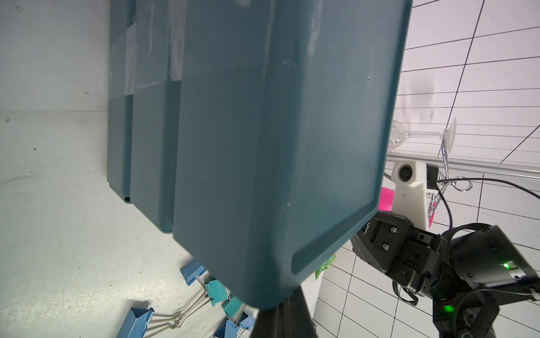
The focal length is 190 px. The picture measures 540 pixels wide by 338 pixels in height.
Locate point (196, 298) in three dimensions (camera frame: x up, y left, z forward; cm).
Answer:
(-19.5, 13.5, 30.8)

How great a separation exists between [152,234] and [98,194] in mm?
75

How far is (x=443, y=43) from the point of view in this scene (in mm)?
341

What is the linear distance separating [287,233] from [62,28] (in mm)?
246

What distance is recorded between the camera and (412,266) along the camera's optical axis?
7.20 inches

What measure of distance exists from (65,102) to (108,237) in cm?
13.1

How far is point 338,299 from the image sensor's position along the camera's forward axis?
793mm

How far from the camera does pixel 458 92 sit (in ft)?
1.393

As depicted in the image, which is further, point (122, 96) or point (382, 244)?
point (382, 244)

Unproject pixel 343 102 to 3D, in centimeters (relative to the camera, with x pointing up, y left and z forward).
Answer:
(2.9, -3.0, 8.8)

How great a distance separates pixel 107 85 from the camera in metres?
0.187

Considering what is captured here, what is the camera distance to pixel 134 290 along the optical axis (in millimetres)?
234

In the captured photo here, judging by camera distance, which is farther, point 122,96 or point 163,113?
point 122,96

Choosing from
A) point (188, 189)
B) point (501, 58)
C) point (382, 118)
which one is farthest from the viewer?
point (501, 58)

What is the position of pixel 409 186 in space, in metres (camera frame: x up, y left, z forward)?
(-0.016, -0.138, 0.201)

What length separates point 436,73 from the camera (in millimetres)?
399

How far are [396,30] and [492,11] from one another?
0.269m

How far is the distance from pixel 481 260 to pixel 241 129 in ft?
0.910

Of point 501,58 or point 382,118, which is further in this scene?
point 501,58

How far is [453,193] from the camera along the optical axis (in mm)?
691

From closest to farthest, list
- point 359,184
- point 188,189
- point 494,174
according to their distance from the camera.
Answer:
point 188,189 → point 359,184 → point 494,174

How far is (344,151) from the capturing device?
10.0 centimetres

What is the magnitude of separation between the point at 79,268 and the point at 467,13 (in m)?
0.591
